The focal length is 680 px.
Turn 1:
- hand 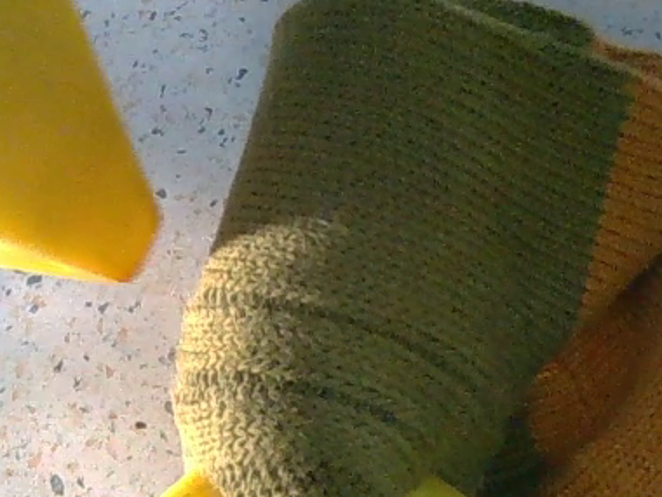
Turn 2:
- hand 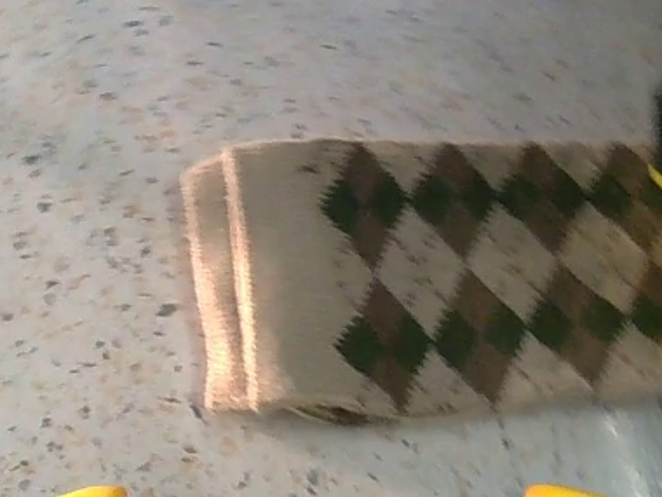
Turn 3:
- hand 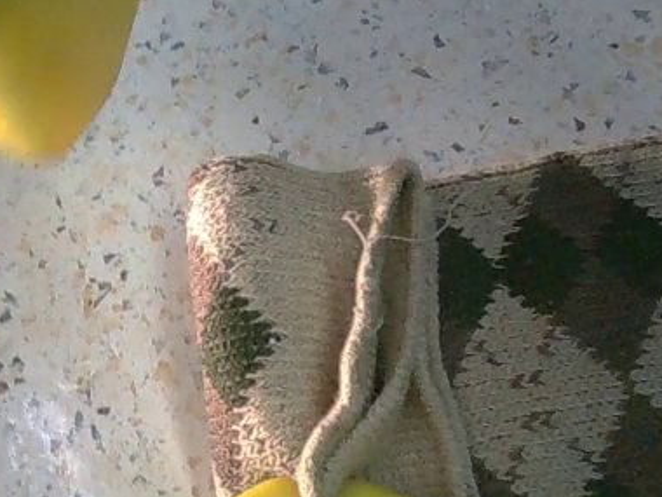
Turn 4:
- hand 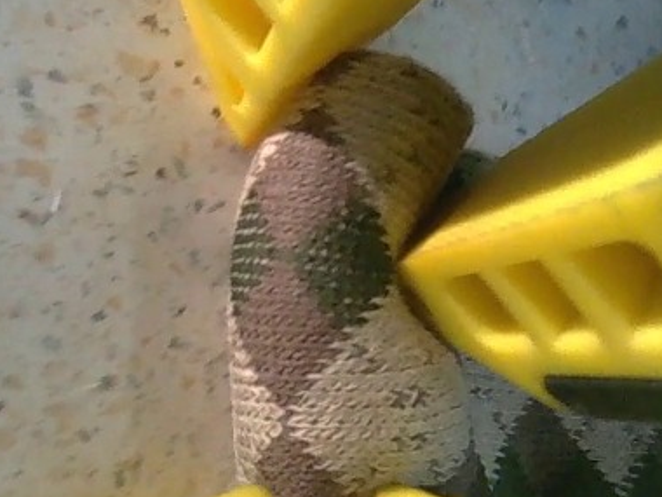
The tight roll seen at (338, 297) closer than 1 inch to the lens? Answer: no
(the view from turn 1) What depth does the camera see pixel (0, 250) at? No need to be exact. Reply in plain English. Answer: 3 inches, roughly.
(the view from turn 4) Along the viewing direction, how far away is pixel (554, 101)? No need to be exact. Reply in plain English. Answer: I'd say 6 inches.
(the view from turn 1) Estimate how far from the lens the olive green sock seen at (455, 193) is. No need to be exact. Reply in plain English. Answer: Around 3 inches.
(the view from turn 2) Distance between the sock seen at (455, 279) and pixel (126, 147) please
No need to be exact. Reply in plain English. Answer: Roughly 4 inches.
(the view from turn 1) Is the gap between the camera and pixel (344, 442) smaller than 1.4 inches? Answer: no
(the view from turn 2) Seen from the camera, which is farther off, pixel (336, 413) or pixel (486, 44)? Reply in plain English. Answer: Pixel (486, 44) is farther.
